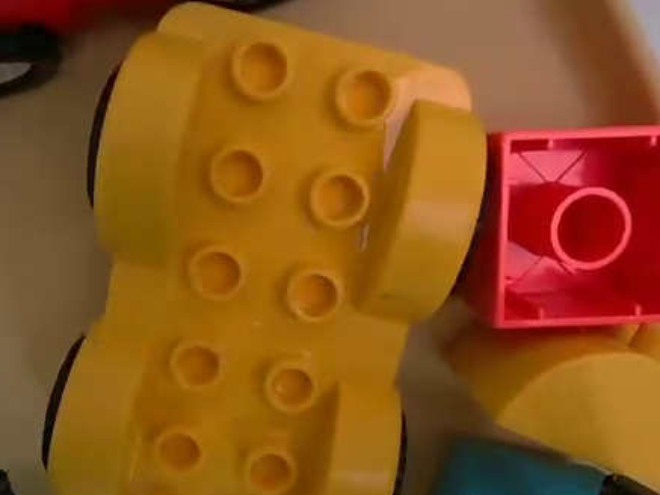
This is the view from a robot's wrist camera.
Pixel (x=162, y=136) or pixel (x=290, y=23), farther from camera? pixel (x=290, y=23)
the depth at pixel (x=399, y=91)? Round it. 9cm
Pixel (x=320, y=417) is how far from pixel (x=399, y=91)? Round it. 5cm
How far does pixel (x=320, y=417) lie from the point of view of this shot? Round it. 10cm
Looking at this photo, what's the depth of pixel (x=567, y=329)? Round it. 10cm
Pixel (x=6, y=18): more than 5.9cm from the lens or not? Write 1 for yes and 0 for no. 1
